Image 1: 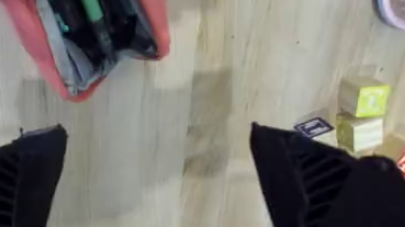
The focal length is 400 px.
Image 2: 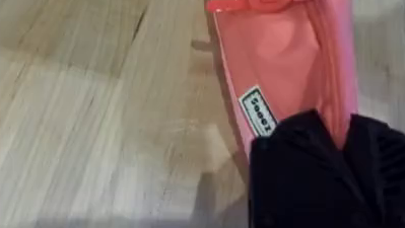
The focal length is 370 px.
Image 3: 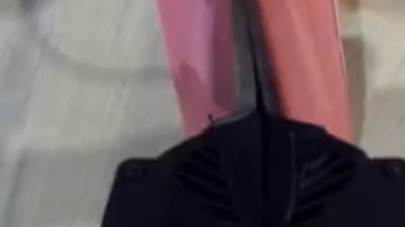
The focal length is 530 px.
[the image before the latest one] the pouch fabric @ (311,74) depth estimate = 8 inches
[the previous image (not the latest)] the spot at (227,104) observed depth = 11 inches
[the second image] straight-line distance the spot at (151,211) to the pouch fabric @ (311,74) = 5 inches
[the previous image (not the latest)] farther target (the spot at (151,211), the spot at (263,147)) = the spot at (151,211)
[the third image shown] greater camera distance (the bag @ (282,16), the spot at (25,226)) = the spot at (25,226)
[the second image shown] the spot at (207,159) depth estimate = 10 inches
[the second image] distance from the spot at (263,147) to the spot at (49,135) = 6 inches
